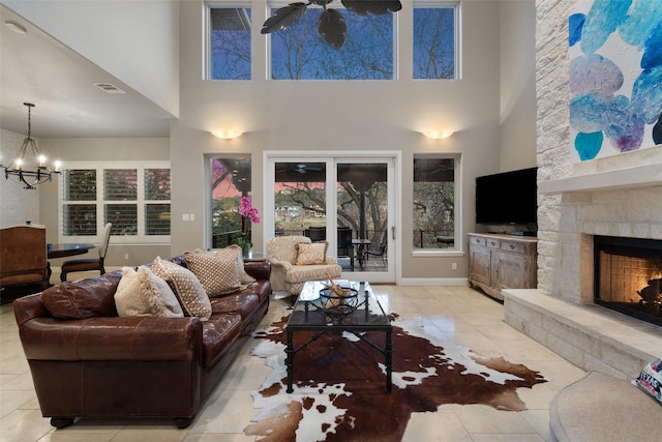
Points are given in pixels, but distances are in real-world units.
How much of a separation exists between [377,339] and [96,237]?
6.47m

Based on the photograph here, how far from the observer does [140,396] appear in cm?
170

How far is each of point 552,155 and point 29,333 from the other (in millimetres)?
4506

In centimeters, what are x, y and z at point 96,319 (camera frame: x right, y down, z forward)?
(-138, 58, 171)

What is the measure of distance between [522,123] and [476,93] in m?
1.06

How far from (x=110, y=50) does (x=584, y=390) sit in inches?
199

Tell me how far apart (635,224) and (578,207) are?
1.76ft

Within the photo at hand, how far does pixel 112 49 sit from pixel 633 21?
5033 millimetres

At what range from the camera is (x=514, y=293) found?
10.7 ft

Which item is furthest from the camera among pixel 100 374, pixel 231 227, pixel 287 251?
pixel 231 227

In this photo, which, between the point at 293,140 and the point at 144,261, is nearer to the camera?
the point at 293,140

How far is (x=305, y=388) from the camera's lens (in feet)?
6.86

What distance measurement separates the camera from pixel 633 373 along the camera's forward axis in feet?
6.48

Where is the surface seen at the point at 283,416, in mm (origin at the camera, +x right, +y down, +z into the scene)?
(-291, 1210, 1802)

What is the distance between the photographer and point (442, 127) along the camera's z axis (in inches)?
202

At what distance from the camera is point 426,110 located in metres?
5.14

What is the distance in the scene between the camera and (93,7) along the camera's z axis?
314 centimetres

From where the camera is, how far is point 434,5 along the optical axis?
5.27m

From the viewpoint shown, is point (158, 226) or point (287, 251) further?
point (158, 226)

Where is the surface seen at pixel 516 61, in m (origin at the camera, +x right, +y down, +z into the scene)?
(2.96, -2.54, 4.64)

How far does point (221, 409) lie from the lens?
6.23 ft

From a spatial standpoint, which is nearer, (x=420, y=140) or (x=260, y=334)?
(x=260, y=334)

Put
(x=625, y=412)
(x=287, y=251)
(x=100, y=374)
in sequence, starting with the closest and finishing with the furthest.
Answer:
(x=625, y=412) → (x=100, y=374) → (x=287, y=251)
